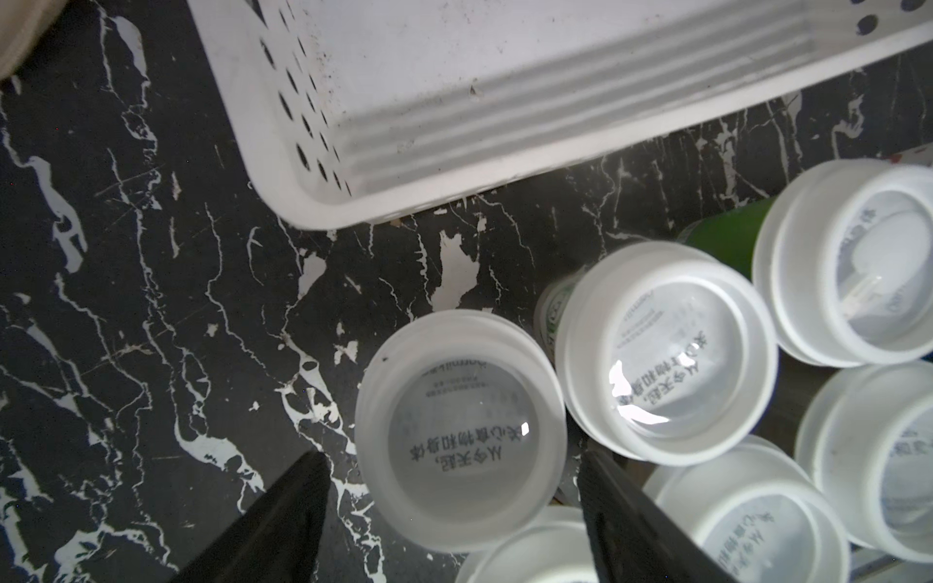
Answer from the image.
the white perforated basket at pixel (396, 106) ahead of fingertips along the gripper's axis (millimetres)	111
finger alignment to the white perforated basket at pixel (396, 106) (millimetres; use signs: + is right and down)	(-29, -89)
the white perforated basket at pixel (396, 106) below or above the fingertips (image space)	above
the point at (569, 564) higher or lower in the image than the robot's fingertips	lower
